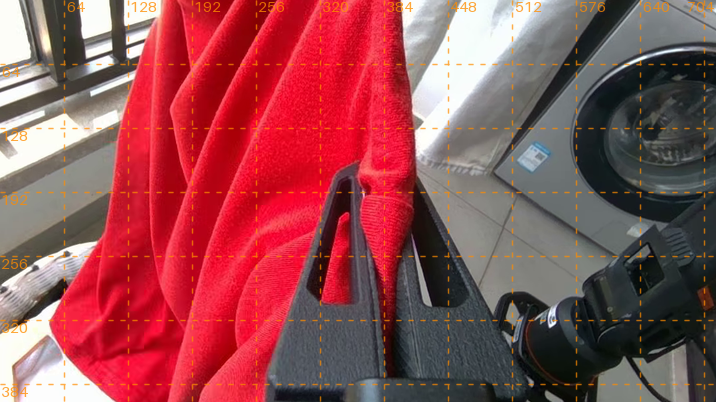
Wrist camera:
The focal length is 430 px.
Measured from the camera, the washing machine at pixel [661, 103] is 1139 millimeters away.
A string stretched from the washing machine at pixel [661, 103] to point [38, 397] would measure 1393 millimeters.
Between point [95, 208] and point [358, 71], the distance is 883 millimeters.
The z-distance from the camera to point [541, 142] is 1300 millimeters.
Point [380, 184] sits 122 millimeters from the camera.
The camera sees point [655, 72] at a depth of 1059 millimeters.
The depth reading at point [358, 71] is 155 millimeters.
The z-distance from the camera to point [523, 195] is 1451 millimeters.
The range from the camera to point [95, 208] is 855 millimeters.
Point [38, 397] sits 455 millimeters from the camera.
